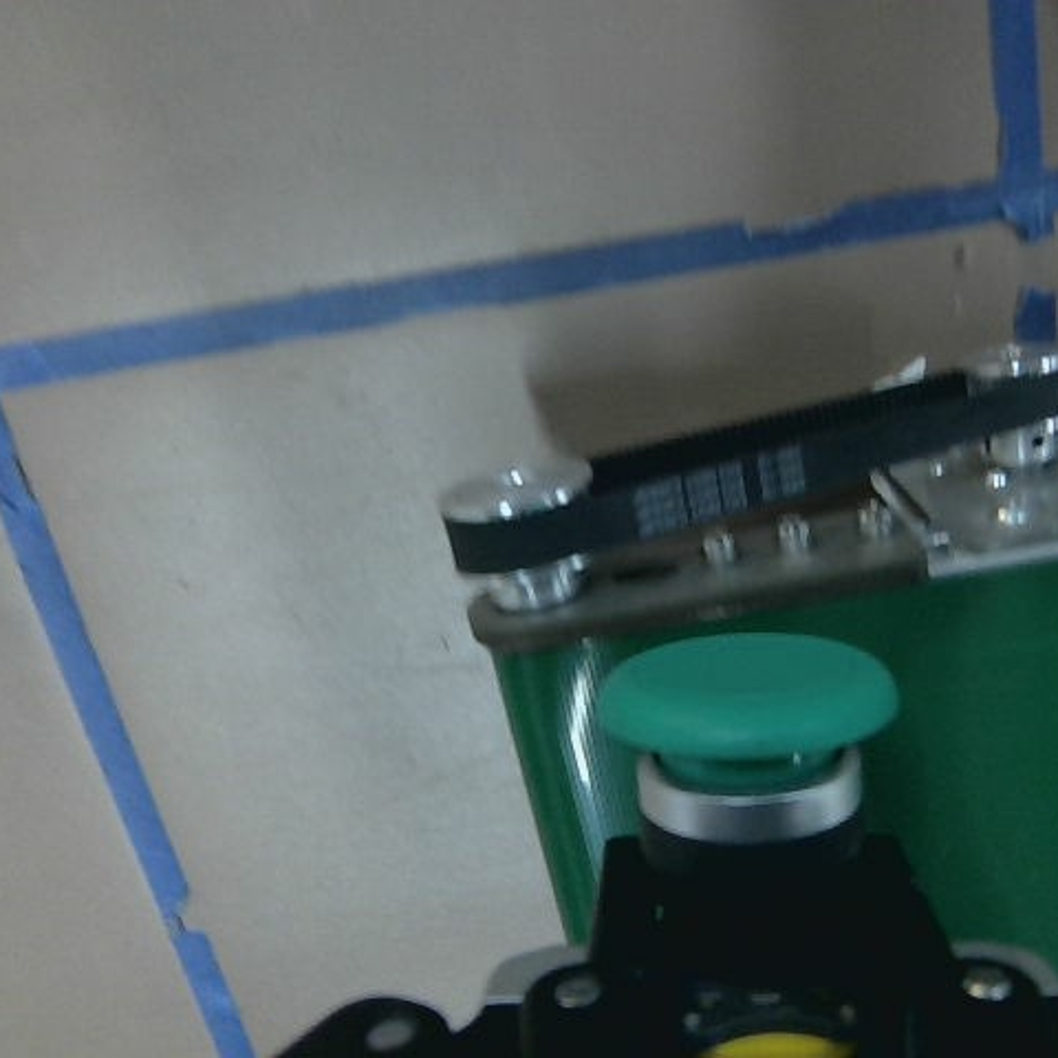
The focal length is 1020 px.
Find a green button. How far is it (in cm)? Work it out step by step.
Location: (754, 710)
Edges: (600, 710), (895, 710)
Size in the image = 895 - 600 = 295 px
Physical size ≈ 4.2 cm
Distance = focal length * physical size / size in the image = 1020 * 4.2 / 295 = 14.5 cm
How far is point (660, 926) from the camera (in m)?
0.14
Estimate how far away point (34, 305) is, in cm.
22.3
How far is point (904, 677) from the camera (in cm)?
18.5
